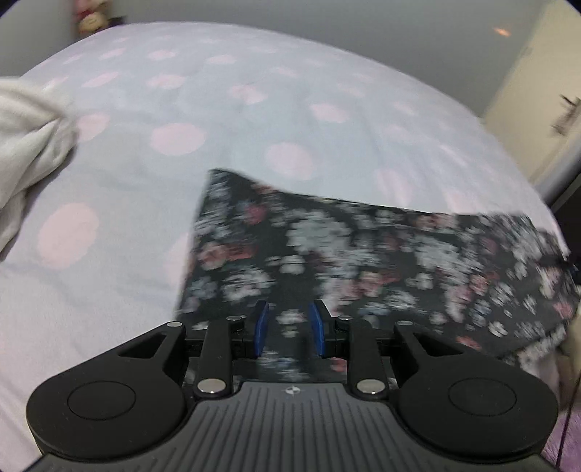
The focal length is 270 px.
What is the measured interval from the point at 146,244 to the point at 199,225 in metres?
0.05

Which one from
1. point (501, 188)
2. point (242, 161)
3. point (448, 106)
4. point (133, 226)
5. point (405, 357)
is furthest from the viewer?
point (448, 106)

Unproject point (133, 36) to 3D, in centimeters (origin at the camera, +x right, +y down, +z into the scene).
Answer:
(-49.1, -64.8, 56.1)

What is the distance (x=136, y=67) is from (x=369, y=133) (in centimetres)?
47.1

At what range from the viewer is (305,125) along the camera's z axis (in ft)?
1.17

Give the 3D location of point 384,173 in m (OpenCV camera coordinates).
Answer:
(0.122, -0.091, 0.333)

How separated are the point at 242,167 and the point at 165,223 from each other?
102 millimetres

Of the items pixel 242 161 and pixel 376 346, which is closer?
pixel 376 346

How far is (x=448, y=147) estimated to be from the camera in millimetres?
454

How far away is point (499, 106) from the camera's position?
1364 millimetres

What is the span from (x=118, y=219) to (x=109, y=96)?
0.28 m

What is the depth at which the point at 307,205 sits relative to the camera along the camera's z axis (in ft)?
0.82

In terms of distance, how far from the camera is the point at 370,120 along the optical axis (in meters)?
0.42

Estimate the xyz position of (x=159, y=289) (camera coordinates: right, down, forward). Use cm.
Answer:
(-9.8, 3.5, 18.7)

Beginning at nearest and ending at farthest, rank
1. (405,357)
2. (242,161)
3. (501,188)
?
(405,357), (242,161), (501,188)

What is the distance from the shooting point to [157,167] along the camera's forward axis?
25.4 centimetres

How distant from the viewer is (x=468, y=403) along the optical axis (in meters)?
0.05

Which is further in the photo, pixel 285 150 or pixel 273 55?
pixel 273 55

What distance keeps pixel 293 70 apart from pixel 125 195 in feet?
1.49

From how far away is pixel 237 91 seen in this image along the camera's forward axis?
15.20 inches

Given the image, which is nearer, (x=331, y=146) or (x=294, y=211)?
(x=294, y=211)

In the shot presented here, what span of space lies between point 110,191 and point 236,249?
5.88 inches

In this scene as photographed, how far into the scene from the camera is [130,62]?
416 millimetres
